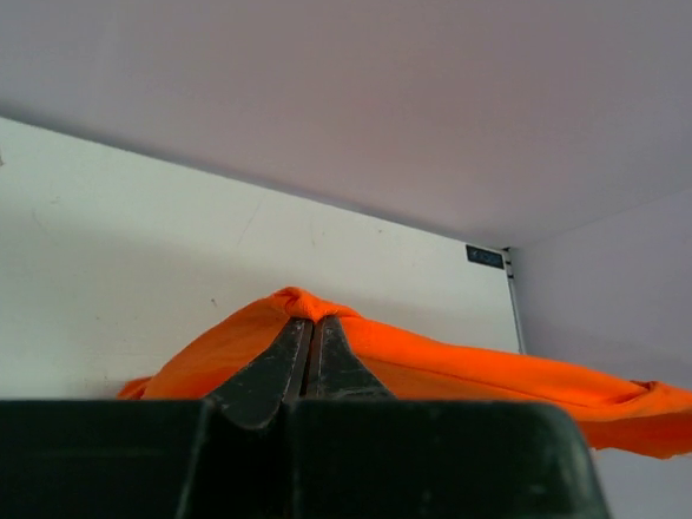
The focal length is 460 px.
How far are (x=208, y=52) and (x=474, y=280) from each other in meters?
0.604

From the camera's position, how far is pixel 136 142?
54.2 cm

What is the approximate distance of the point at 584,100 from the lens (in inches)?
21.00

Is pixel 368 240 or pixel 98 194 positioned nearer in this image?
pixel 98 194

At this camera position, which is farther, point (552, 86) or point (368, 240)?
point (368, 240)

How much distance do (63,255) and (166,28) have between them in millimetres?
247

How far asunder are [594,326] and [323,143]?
0.602 m

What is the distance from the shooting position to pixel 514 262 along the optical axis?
3.230 ft

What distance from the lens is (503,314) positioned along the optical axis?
0.873 meters

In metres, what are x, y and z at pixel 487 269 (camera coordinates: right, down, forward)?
(0.268, 0.019, 0.885)

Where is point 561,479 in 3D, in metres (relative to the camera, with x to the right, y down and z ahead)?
(0.014, 0.015, 0.031)

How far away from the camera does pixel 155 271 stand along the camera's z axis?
515mm

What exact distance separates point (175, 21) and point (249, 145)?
0.188 meters

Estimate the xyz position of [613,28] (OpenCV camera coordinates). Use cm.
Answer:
(24.9, -21.4, 43.9)

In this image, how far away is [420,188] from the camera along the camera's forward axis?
0.696 metres

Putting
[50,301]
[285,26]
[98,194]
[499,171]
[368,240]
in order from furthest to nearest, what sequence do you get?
[368,240] → [499,171] → [98,194] → [50,301] → [285,26]

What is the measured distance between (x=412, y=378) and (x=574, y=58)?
43.4cm

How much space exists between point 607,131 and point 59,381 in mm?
688

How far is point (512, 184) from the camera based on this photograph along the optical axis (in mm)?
710

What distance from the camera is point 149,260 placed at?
1.690ft

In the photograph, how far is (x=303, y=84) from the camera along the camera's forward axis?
0.475 metres

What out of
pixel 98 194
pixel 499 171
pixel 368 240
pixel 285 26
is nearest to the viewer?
pixel 285 26

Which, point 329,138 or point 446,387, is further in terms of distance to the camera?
point 329,138
